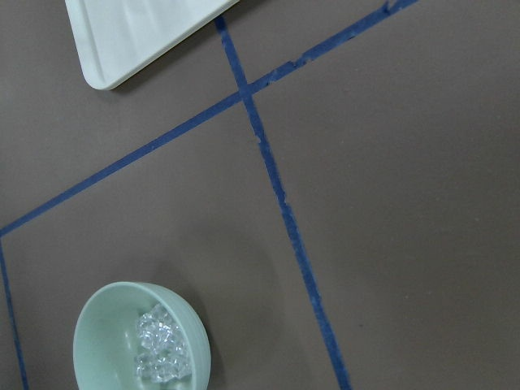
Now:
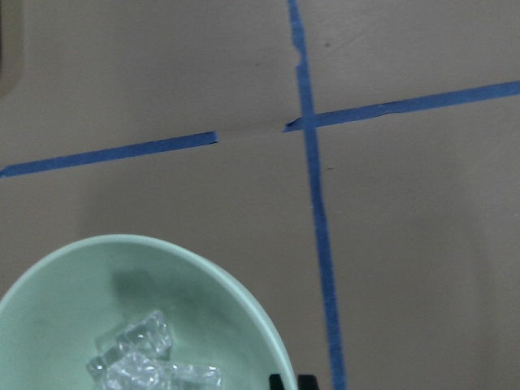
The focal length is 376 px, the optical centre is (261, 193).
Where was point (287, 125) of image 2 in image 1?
out of view
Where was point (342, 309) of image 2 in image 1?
out of view
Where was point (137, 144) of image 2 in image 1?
out of view
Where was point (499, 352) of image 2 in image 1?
out of view
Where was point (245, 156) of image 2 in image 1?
out of view
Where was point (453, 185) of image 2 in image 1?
out of view
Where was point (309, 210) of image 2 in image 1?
out of view
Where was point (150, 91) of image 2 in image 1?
out of view
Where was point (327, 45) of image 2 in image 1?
out of view
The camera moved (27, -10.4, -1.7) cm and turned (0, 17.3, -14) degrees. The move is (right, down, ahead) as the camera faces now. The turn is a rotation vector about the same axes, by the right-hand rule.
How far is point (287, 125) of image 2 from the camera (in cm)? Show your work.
In image 1: out of view, so can't triangulate
Depth ≈ 28.7 cm
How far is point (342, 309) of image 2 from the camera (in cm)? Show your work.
In image 1: out of view, so can't triangulate
Depth ≈ 26.8 cm
